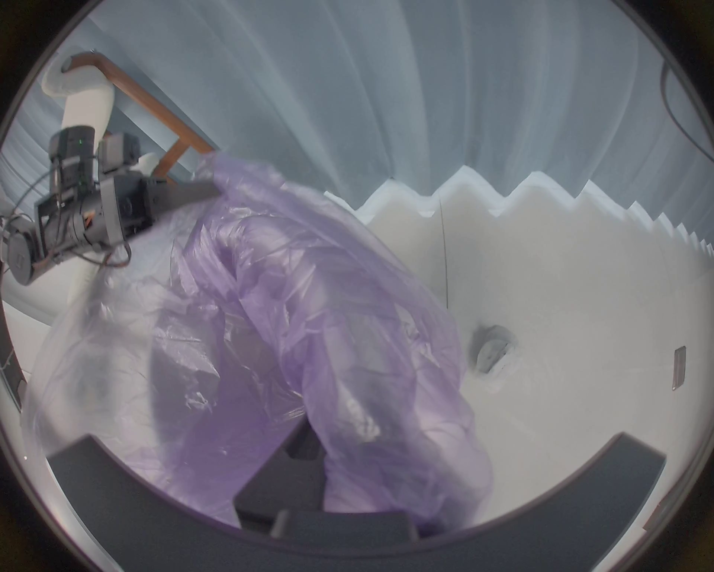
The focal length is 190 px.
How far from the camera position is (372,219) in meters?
0.480

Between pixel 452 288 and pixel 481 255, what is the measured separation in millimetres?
99

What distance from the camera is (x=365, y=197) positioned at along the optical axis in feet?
1.460

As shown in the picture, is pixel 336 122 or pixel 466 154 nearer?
pixel 336 122

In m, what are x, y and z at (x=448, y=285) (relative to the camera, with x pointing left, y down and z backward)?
(-0.191, -0.001, -0.375)

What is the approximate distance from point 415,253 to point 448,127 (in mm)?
272

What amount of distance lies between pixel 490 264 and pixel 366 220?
1.035 ft

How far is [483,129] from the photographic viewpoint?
0.283 meters

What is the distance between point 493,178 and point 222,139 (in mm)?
596

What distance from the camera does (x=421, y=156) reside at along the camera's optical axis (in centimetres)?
32.8

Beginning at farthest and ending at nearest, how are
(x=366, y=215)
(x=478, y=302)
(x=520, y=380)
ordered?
(x=366, y=215), (x=478, y=302), (x=520, y=380)

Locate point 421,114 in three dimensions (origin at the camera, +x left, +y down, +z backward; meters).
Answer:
(-0.106, -0.278, -0.238)

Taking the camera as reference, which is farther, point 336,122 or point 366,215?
point 366,215

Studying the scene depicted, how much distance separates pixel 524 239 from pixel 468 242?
0.133 meters

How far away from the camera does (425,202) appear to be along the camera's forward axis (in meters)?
0.445

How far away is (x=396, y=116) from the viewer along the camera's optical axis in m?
0.280

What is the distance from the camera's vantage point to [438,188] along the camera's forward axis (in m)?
0.448

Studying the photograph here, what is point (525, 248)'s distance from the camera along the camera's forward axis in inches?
12.96

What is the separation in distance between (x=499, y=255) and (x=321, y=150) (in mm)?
414

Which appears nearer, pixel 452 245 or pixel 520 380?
pixel 520 380

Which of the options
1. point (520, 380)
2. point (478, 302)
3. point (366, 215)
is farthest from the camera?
point (366, 215)

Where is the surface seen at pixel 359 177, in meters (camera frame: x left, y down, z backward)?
(-0.005, -0.237, -0.389)

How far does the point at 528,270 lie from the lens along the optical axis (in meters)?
0.315
